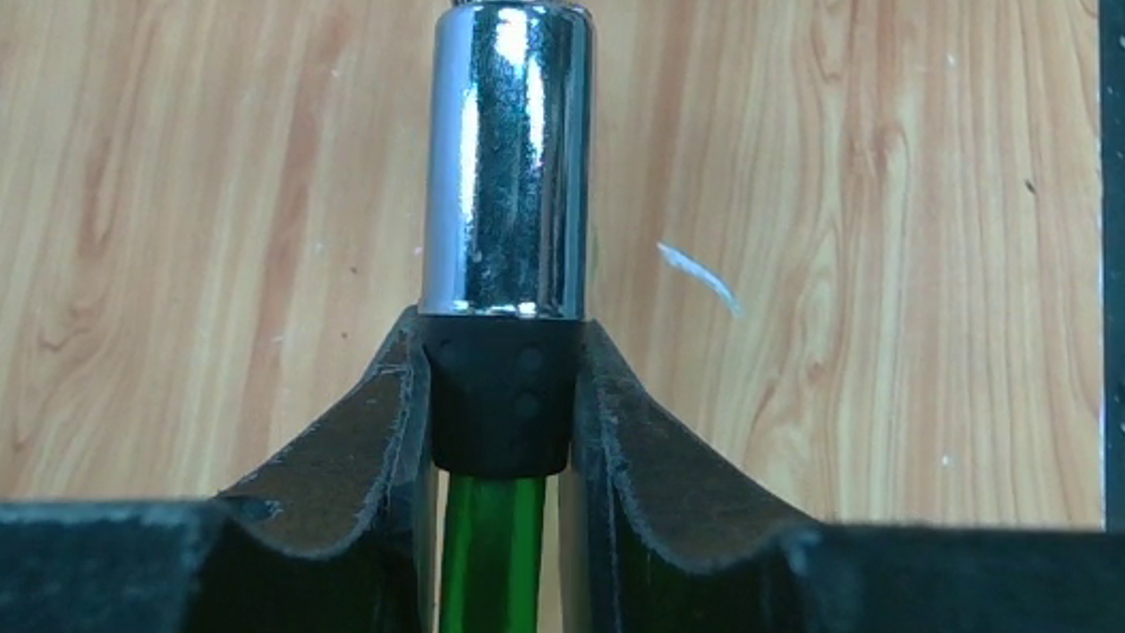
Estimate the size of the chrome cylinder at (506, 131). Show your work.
Physical size ≈ 3.8 cm
Endpoints: (502, 315), (510, 2)
Size in the image = √((510 − 502)² + (315 − 2)²) = 313 px
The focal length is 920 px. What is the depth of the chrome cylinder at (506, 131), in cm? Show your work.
Depth = focal length × physical size / size in the image = 920 × 3.8 / 313 = 11.2 cm
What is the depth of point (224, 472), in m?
0.330
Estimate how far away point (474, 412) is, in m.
0.099
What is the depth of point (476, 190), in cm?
11.1
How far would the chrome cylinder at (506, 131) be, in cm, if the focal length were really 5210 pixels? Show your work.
Depth = focal length × physical size / size in the image = 5210 × 3.8 / 313 = 63.3 cm
